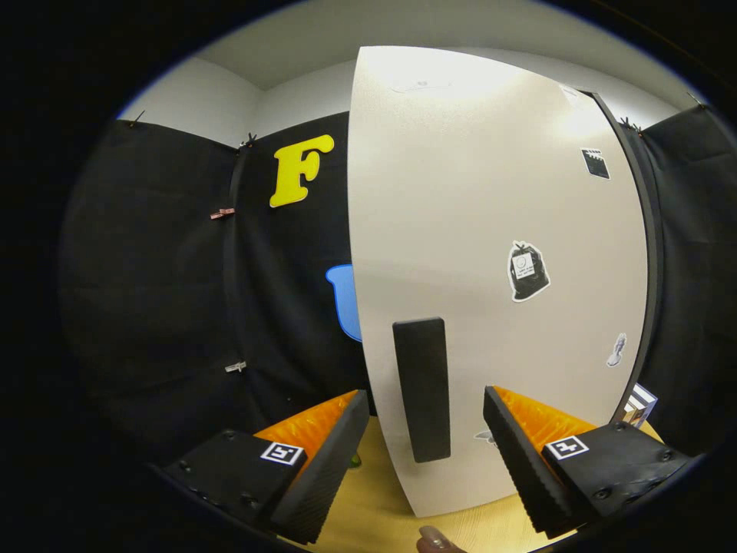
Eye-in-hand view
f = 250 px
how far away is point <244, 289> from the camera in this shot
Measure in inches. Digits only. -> 32.2
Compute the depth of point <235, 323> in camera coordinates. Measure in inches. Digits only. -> 31.7
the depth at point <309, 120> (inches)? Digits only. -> 31.2
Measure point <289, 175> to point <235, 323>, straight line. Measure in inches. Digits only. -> 24.1
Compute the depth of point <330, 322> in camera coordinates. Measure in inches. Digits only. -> 29.8
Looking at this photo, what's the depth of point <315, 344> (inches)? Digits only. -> 30.3
